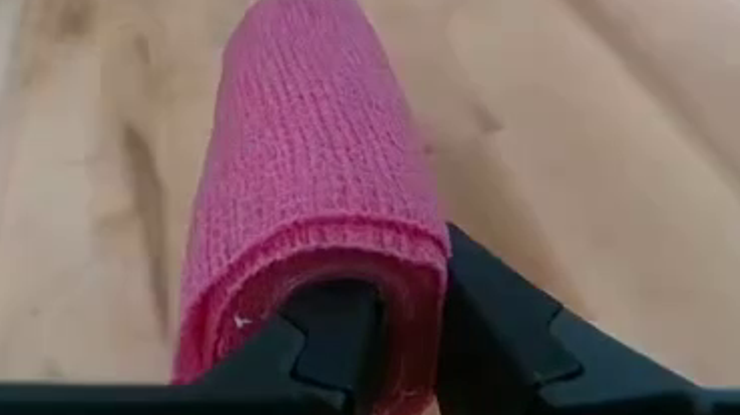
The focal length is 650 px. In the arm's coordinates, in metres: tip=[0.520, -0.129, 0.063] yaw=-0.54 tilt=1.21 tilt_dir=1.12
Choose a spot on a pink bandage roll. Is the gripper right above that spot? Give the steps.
Pink bandage roll: at (315, 209)
Going straight down, the gripper lands at: (406, 255)
Gap right in the image ≈ -0.009 m
Gap up in the image ≈ -0.011 m, ignoring height (the point only appears above the landing spot because of the viewpoint)
Image right, in the arm's axes = (cos(yaw), sin(yaw)) = (cos(-0.54), sin(-0.54)) = (0.858, -0.514)
Image up, in the arm's axes = (-sin(yaw), cos(yaw)) = (0.514, 0.858)
Move = gap right · image right + gap up · image up = -0.009 · (0.858, -0.514) + (-0.011) · (0.514, 0.858) = (-0.013, -0.005) m
Goal = tip + move = (0.520, -0.129) + (-0.013, -0.005) = (0.507, -0.134) m
Length of the move = √((-0.013)² + (-0.005)²) = 0.014 m
Lined up (within 0.02 m)? 0.014 < 0.02, so yes
